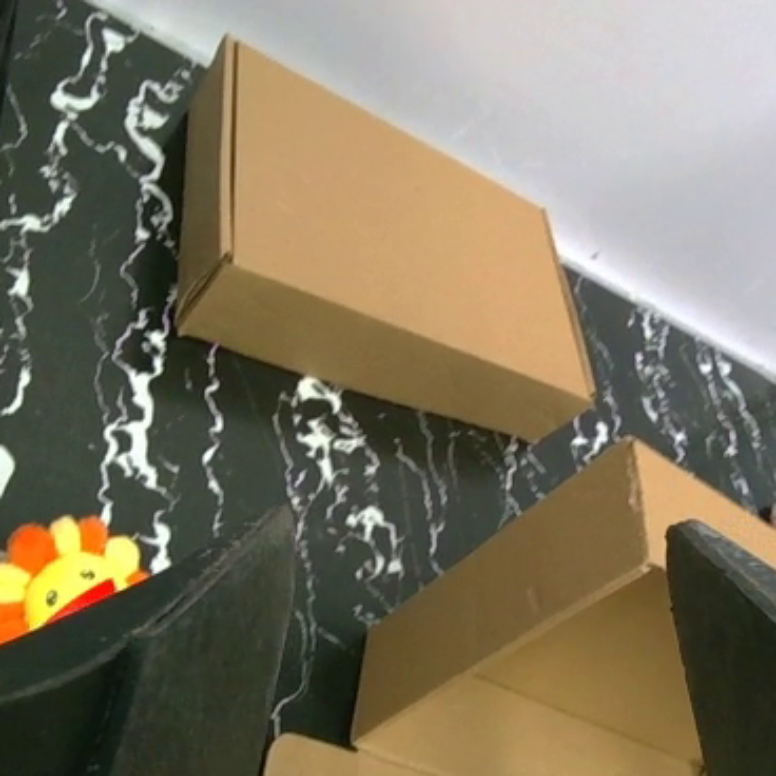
Input: After spinning the image half a turn, is the flower toy on the right-hand side? Return JSON.
Output: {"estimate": "yes"}
Input: Would you be wrong to say the flower toy is in neither the centre nor the right of the picture? Return JSON.
Output: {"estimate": "no"}
